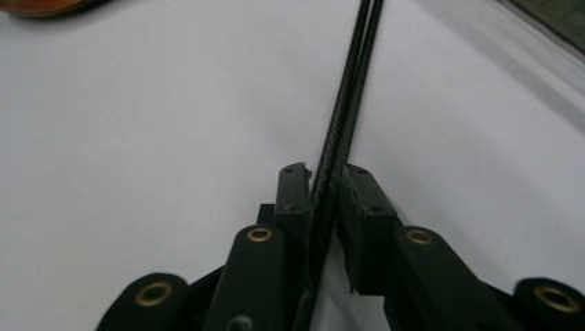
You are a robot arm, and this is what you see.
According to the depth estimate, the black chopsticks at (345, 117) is 13 cm from the camera.
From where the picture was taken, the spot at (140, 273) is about 11 cm away.
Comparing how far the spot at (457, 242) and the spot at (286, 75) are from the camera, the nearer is the spot at (457, 242).
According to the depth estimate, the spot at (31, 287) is 10 cm from the camera.
